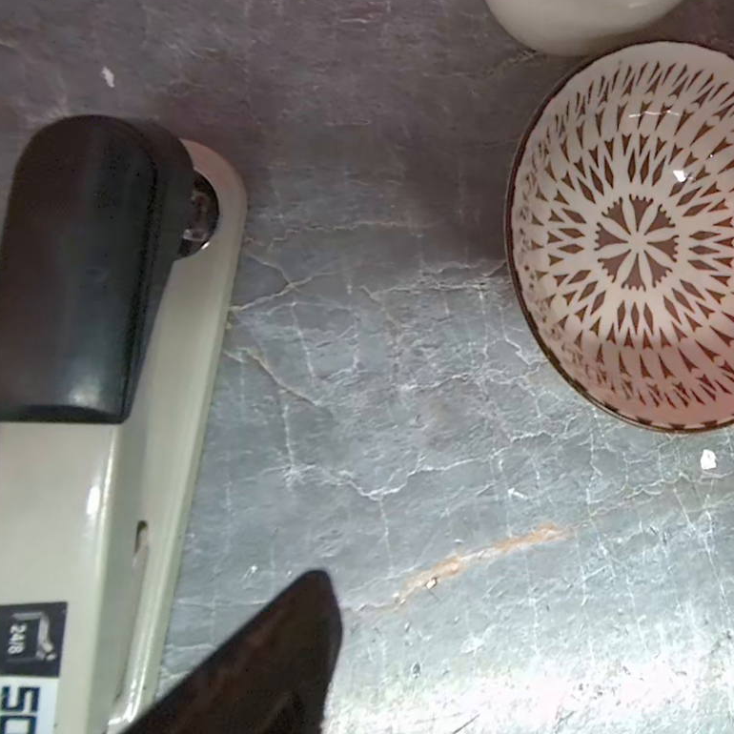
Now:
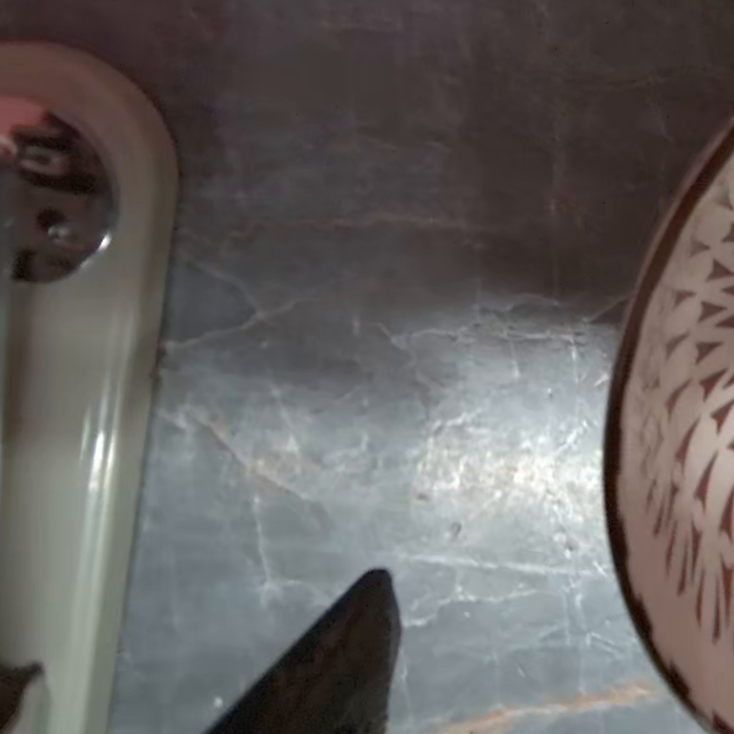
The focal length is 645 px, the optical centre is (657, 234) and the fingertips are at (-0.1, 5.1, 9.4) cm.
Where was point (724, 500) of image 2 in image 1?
[575, 340]
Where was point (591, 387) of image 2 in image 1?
[494, 315]
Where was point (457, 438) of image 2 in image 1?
[413, 356]
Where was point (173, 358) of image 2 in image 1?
[236, 317]
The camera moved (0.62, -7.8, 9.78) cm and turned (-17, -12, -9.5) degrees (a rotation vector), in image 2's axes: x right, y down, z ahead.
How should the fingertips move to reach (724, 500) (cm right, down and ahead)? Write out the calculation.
Same point in image 1: (575, 340)
Lens distortion: small
Corrected for the turn = (575, 340) rotated by (17, 12, 9.5) degrees = (711, 144)
Shift in y = 144 - 500 = -356 px
Pixels from centre = 144 - 234 = -90 px
Depth = (focal length * move down - pixels from centre * move ahead) / shift = (645 * (-7.8) - (-90) * 9.78) / (-356) = (-5031 - (-880.2)) / (-356) = -4150.8 / (-356) = 11.7 cm
Right of the camera ~ 1.2 cm
Down from the camera ~ 4.5 cm
From the fingertips = (right, down, depth) - fingertips = (1.2, 4.5, 11.7) - (-0.1, 5.1, 9.4) = (1.3, -0.6, 2.3) cm
Between the fingers? no
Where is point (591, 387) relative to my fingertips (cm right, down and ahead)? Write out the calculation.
Same point in image 1: (494, 315)
Lens distortion: small
Corrected for the turn = (494, 315) rotated by (17, 12, 9.5) degrees = (637, 106)
Shift in y = 106 - 387 = -281 px
Pixels from centre = 106 - 234 = -128 px
Depth = (focal length * move down - pixels from centre * move ahead) / shift = (645 * (-7.8) - (-128) * 9.78) / (-281) = (-5031 - (-1251.84)) / (-281) = -3779.16 / (-281) = 13.4 cm
Right of the camera ~ -1.4 cm
Down from the camera ~ 3.0 cm
From the fingertips = (right, down, depth) - fingertips = (-1.4, 3.0, 13.4) - (-0.1, 5.1, 9.4) = (-1.3, -2.1, 4.0) cm
Between the fingers? no
